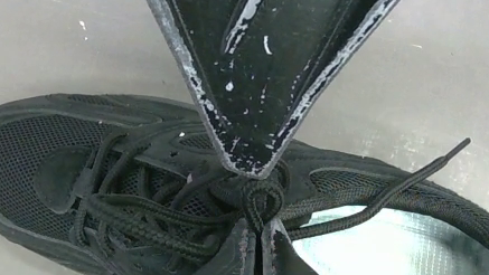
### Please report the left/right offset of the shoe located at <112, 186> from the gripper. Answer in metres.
Left: 0.060 metres.

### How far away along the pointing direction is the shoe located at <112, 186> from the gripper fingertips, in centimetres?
2.8 centimetres.

